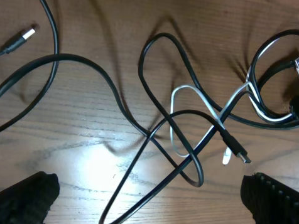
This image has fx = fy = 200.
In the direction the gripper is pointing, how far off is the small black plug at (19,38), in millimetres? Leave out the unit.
135
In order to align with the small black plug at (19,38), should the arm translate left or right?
left
